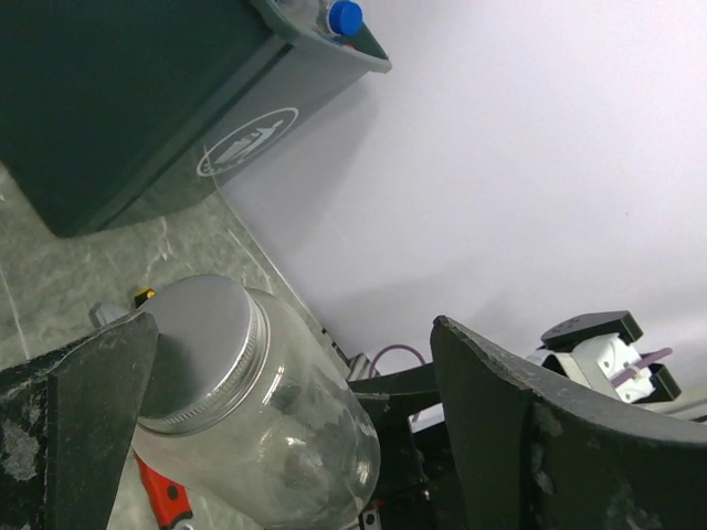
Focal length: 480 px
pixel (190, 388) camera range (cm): 14
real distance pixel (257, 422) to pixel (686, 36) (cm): 68
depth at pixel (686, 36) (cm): 59
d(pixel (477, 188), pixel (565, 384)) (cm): 64
